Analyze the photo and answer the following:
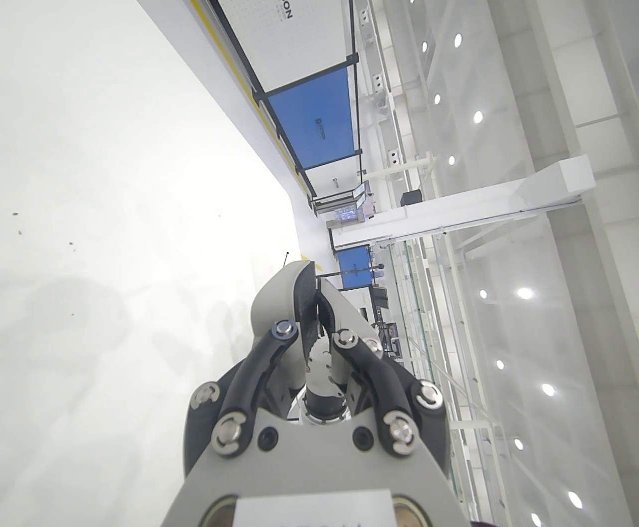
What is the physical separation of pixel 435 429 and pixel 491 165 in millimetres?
4202

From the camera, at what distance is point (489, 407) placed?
3658mm

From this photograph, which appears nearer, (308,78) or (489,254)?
(308,78)

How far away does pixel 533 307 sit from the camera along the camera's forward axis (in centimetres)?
291.4

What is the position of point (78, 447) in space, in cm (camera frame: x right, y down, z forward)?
(-15.6, 11.8, 12.9)

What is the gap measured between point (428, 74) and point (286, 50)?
11.604 feet

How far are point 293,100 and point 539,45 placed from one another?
277.2 cm

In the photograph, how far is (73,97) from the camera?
0.178 meters

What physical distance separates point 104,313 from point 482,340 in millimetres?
4820

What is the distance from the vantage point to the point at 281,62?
6.661 ft

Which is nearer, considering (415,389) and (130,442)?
(415,389)

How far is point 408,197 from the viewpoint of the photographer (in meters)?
3.942

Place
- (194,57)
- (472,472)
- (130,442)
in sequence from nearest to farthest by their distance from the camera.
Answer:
(130,442), (194,57), (472,472)

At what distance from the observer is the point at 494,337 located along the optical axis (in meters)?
3.535

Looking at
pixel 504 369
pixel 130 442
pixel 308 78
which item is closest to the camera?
pixel 130 442

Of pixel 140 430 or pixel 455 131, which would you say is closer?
pixel 140 430

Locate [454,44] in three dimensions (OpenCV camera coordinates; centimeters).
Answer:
(208.3, -338.6, 368.1)

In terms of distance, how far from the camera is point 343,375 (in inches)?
3.38

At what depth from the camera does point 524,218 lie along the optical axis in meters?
2.850

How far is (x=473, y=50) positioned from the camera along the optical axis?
336.7cm

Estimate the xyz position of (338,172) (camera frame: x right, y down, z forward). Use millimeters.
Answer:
(293, -1353, 3468)

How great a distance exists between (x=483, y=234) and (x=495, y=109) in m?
1.697

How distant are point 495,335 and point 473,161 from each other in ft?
8.910
